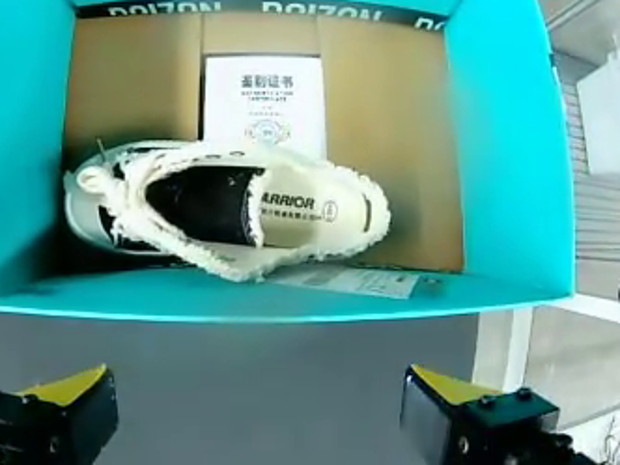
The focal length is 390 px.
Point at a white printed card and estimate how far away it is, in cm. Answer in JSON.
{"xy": [264, 103], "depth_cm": 34.7}
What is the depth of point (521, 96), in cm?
23.9
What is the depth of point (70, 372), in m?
0.349
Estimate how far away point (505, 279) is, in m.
0.272
